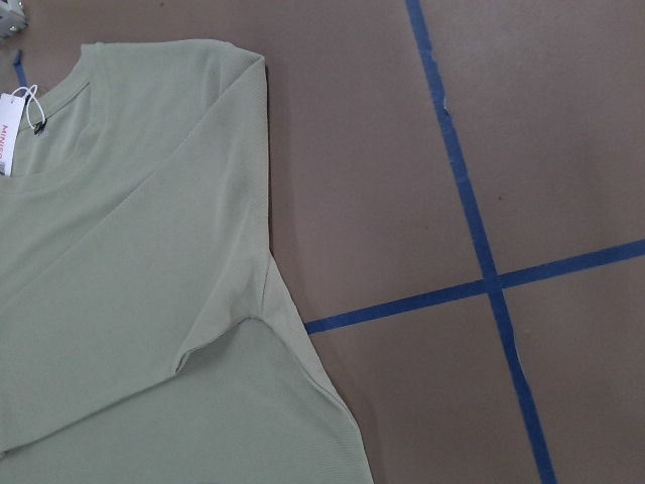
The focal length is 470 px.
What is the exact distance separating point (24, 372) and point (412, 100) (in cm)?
45.7

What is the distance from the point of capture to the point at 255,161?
1.292 ft

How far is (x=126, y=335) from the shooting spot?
0.432m

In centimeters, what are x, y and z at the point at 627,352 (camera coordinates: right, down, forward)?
(19.8, 7.3, 30.3)

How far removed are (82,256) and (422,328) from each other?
0.331m

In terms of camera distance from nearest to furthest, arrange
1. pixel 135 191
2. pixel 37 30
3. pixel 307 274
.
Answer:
pixel 307 274
pixel 135 191
pixel 37 30

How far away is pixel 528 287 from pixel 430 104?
0.151 metres

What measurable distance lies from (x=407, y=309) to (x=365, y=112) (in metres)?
0.157

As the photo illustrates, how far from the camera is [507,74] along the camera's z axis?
1.093 ft

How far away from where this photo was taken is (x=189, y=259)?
0.412m

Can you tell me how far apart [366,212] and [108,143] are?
269 millimetres

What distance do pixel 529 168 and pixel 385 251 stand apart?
117 millimetres

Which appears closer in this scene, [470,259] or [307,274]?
[470,259]

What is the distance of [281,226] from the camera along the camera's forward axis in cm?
38.9

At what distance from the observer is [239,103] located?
0.399m

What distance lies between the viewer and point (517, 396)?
0.323 m

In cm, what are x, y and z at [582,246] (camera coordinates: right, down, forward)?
(17.4, 0.4, 31.3)

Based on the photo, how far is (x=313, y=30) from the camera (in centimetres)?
38.5

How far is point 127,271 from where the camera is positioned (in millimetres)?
434

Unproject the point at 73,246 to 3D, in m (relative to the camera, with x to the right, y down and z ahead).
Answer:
(-0.247, 0.006, 0.459)

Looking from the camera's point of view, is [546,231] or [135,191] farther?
[135,191]

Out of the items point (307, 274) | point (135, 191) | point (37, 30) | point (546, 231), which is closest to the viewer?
point (546, 231)

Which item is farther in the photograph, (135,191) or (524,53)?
(135,191)
